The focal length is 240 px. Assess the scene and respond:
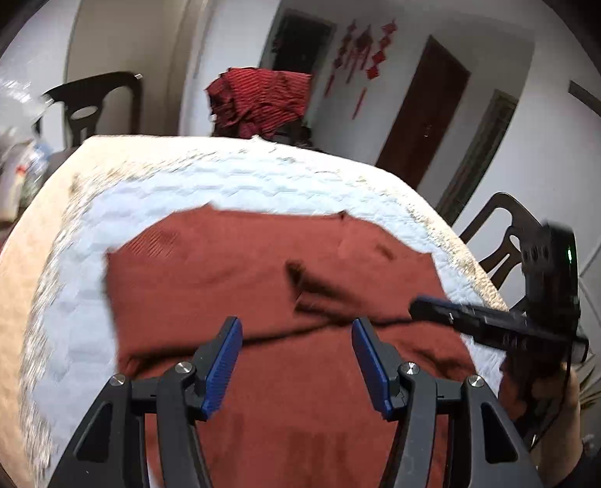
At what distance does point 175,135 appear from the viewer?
2.852ft

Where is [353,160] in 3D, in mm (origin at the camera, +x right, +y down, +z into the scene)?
(609, -963, 2563)

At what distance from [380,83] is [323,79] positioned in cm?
116.1

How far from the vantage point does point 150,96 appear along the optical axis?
0.697 metres

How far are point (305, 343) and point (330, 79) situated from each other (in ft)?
11.481

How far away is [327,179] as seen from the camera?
464 mm

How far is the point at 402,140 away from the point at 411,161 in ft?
1.319

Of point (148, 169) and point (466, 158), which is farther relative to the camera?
point (466, 158)

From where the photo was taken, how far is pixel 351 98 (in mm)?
2408

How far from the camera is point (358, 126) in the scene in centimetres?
240.5

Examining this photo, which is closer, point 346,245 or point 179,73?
point 346,245

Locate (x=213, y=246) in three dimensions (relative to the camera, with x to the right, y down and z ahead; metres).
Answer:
(-0.087, 0.002, 0.229)

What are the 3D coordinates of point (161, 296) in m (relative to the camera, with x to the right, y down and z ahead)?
(-0.112, 0.041, 0.167)

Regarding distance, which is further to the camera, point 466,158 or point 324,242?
point 466,158

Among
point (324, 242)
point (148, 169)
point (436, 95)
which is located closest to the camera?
point (324, 242)

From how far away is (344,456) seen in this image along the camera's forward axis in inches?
4.42

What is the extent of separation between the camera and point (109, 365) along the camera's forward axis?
115 millimetres

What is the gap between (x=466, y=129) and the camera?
2.098m

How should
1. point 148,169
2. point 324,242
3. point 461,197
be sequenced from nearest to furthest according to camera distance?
point 324,242 → point 148,169 → point 461,197

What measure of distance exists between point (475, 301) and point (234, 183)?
17.22 inches

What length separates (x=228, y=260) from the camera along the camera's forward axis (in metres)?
0.222

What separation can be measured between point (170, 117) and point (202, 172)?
0.736m

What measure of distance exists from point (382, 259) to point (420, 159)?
2.951 meters
